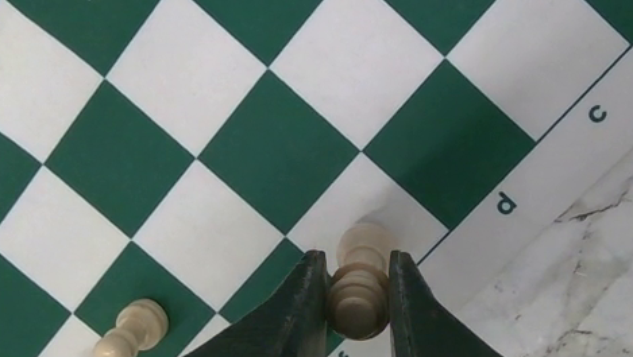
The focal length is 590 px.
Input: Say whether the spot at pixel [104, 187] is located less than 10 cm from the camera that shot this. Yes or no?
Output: No
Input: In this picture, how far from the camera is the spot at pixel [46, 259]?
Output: 20.8 cm
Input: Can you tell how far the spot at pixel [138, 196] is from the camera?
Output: 19.6 cm
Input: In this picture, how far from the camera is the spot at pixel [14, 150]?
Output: 20.1 cm
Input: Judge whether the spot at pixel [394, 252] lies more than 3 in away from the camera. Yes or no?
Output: Yes
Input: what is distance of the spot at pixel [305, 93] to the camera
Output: 17.7 cm
